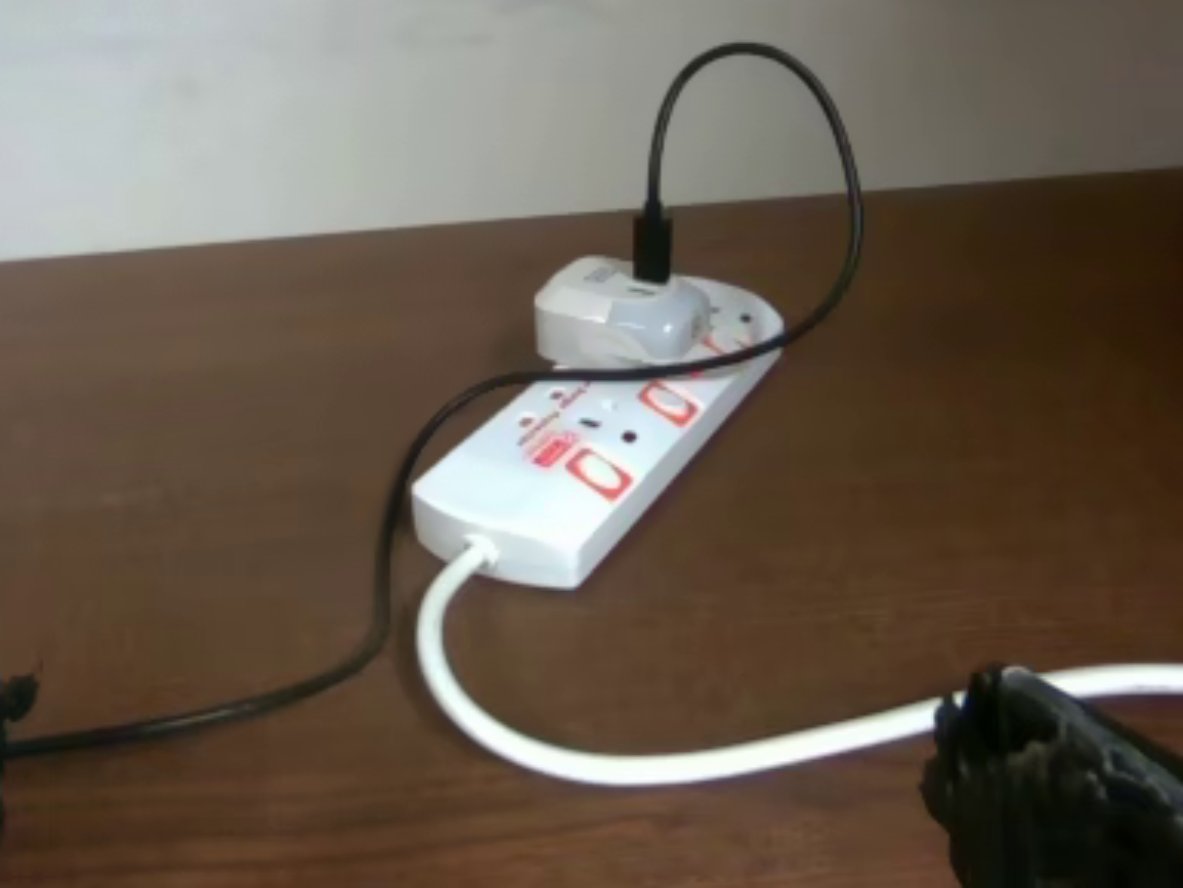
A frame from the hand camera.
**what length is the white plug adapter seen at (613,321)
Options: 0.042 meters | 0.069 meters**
0.069 meters

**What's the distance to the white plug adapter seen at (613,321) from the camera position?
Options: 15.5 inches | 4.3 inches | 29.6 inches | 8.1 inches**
15.5 inches

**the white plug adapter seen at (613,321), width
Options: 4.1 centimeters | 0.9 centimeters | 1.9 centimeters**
4.1 centimeters

